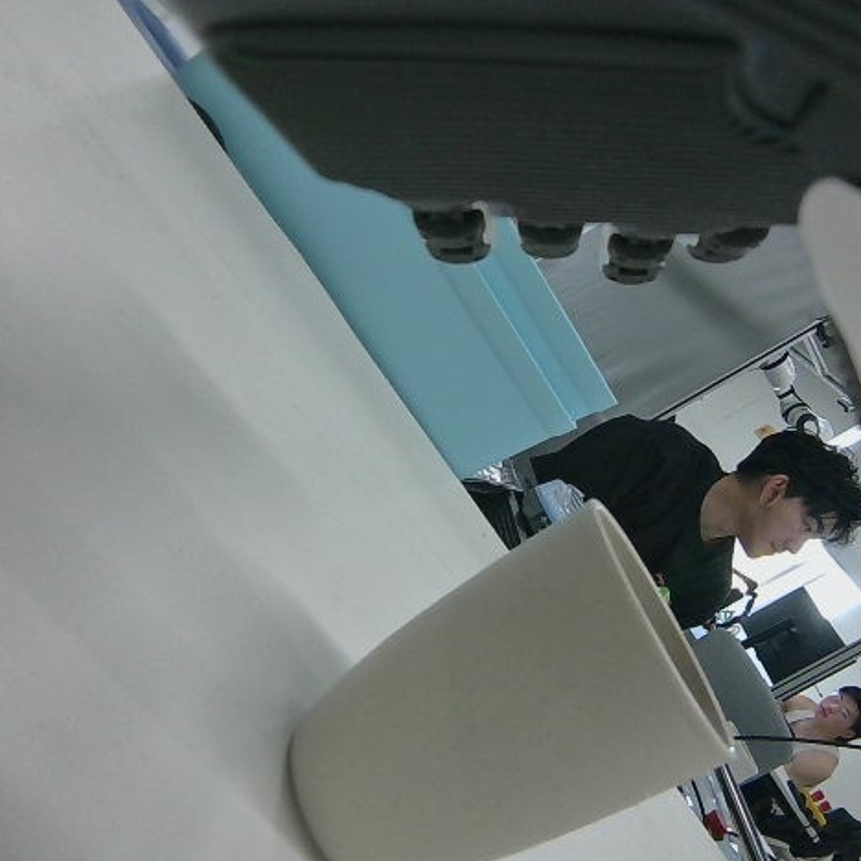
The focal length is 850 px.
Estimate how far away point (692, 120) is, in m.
0.080
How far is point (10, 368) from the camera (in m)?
0.211
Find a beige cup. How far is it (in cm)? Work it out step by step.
Position in the image: (539, 703)
Edges: (427, 611), (554, 835)
Span in the image = √((554 − 427)² + (835 − 611)²) = 257 px
Physical span ≈ 6.4 cm
Depth = focal length × physical span ÷ span in the image = 850 × 6.4 ÷ 257 = 21.2 cm
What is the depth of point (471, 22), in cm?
7.4
